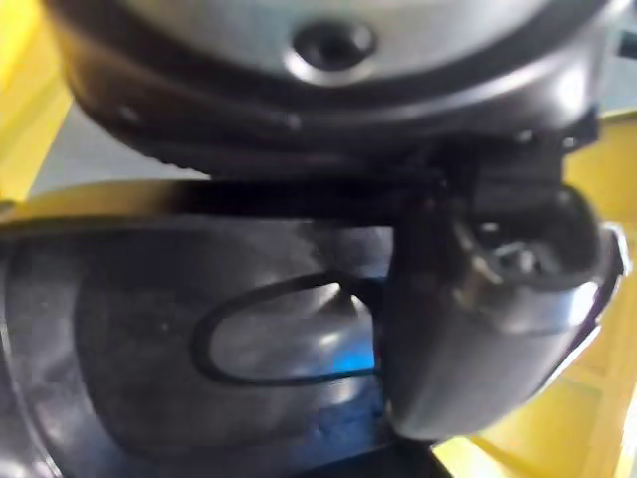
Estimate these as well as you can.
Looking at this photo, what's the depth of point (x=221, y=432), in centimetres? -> 9 centimetres
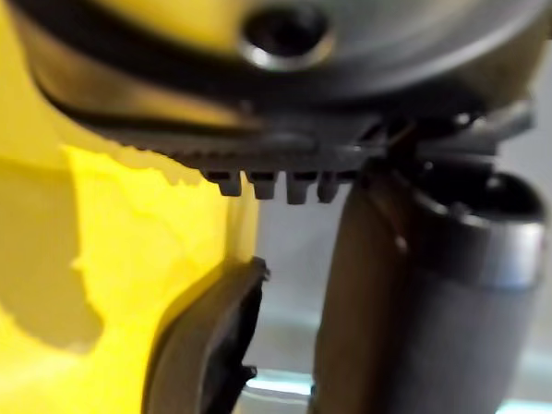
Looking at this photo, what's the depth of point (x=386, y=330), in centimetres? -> 5 centimetres
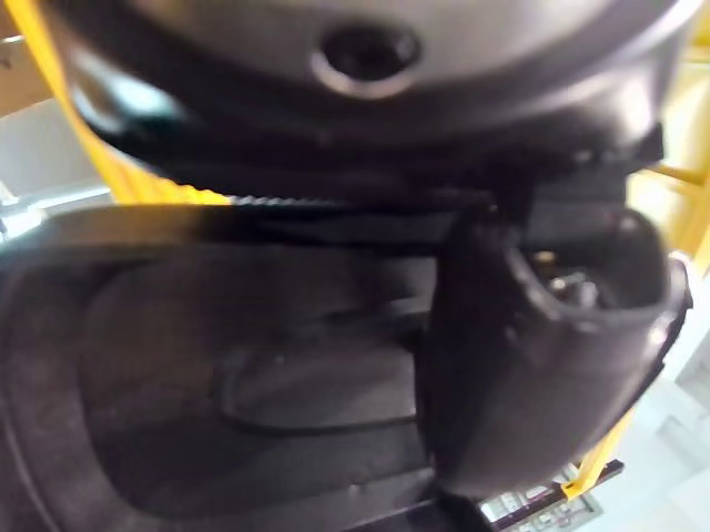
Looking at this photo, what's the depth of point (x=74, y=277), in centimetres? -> 5 centimetres
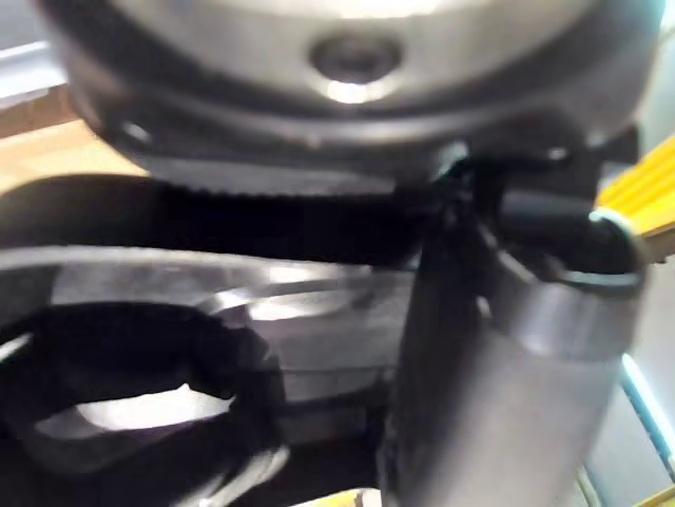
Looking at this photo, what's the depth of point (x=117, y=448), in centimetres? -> 8 centimetres
